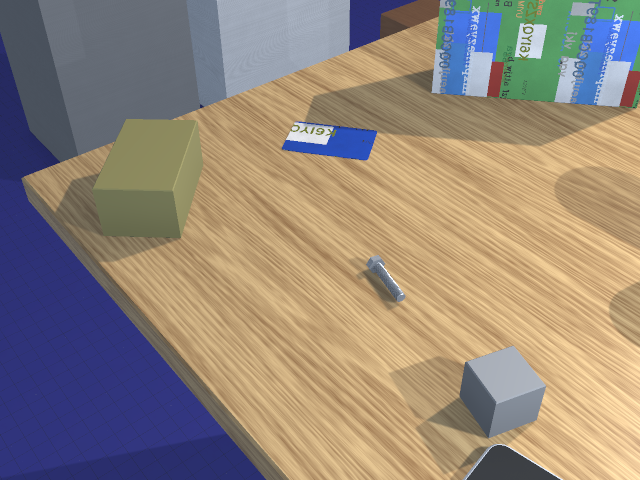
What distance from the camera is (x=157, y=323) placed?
0.56 meters

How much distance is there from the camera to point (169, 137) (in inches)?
26.25

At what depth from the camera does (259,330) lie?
0.56 meters

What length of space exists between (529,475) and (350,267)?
0.22m

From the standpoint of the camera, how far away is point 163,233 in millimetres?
636

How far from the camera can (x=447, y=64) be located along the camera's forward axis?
2.615 feet

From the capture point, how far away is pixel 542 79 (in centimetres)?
78.9

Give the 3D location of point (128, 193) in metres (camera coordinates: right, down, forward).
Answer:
(-0.155, -0.038, 0.611)

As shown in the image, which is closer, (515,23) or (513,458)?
(513,458)

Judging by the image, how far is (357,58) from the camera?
88.7cm

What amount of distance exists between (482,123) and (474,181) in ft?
0.34

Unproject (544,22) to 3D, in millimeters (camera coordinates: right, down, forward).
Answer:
(223, -216, 751)

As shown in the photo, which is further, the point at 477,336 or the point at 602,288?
the point at 602,288

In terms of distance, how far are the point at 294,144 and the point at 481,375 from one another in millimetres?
348

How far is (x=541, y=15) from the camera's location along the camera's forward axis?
747mm

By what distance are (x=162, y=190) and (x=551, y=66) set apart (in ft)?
1.40

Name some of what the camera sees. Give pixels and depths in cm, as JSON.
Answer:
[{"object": "card", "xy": [330, 140], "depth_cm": 75.1}, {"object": "box", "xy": [149, 179], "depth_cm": 61.9}]
